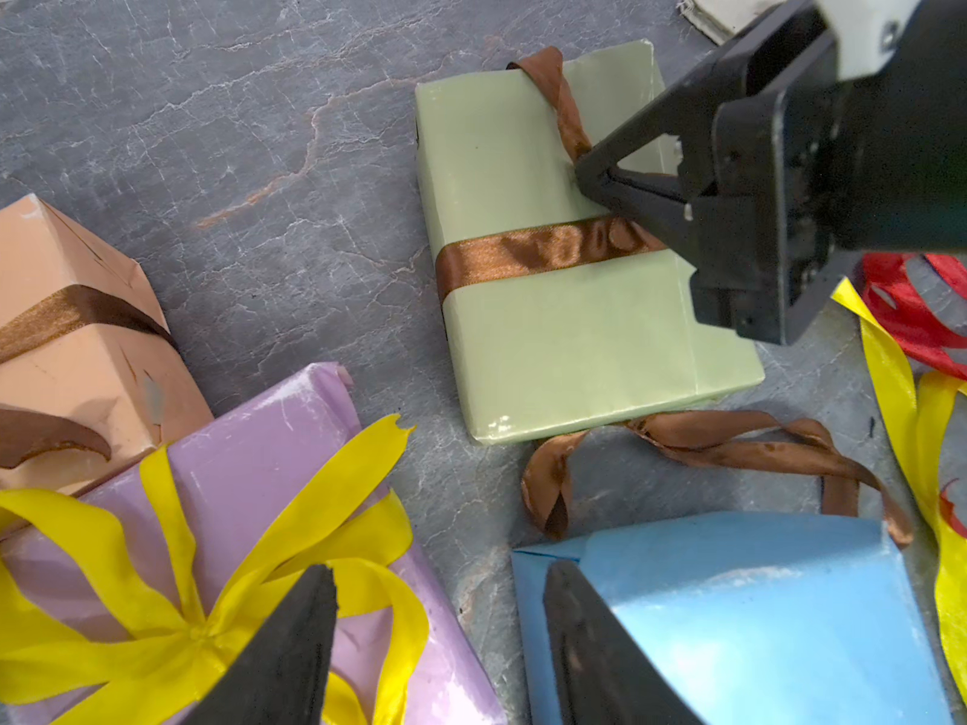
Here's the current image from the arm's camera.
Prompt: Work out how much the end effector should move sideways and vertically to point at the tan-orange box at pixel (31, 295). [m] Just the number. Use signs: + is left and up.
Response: [0.166, 0.033]

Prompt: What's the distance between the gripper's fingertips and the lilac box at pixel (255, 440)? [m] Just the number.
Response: 0.087

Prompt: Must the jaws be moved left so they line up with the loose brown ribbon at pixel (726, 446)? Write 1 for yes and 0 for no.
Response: 0

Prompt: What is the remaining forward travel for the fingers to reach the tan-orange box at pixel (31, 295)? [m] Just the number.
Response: 0.100

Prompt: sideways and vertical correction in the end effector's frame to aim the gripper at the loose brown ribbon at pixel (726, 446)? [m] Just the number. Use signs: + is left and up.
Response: [-0.169, -0.060]

